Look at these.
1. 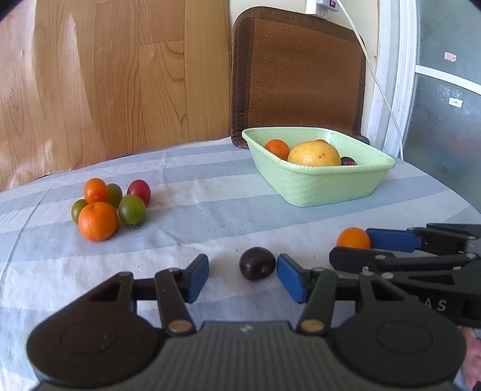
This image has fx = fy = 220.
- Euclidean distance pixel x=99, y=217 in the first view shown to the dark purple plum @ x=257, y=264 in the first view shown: 14 centimetres
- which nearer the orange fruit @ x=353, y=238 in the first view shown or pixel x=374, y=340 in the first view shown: pixel x=374, y=340 in the first view shown
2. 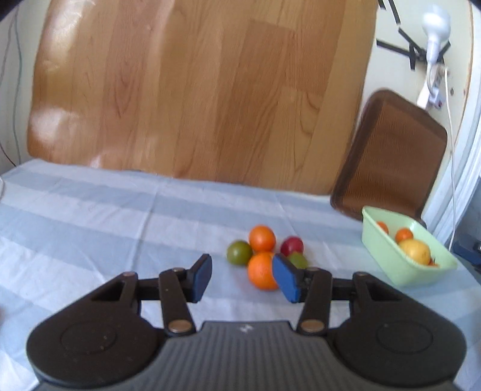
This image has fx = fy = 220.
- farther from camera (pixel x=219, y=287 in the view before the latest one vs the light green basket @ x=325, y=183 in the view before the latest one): the light green basket @ x=325, y=183 in the view before the latest one
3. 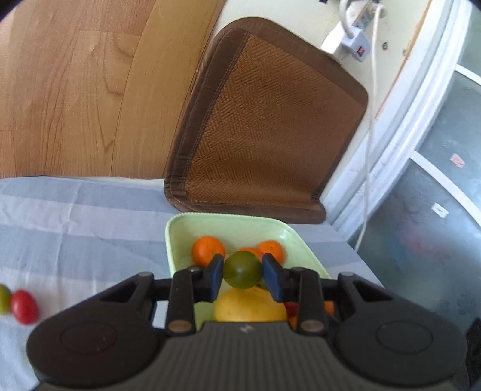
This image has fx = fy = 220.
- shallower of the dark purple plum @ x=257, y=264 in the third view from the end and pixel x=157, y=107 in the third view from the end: the dark purple plum @ x=257, y=264 in the third view from the end
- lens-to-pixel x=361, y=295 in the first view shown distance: 8 centimetres
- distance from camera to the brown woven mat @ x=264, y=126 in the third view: 36 centimetres
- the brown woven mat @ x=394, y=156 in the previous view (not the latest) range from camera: 46 centimetres
